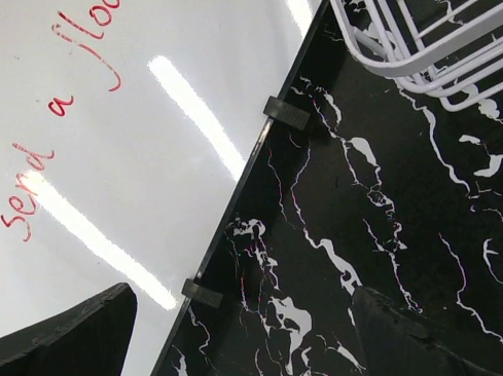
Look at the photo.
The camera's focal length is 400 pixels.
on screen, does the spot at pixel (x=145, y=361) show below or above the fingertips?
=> Below.
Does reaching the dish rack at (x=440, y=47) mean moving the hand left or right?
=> Right.
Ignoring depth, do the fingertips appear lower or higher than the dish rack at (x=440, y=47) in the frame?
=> Lower.
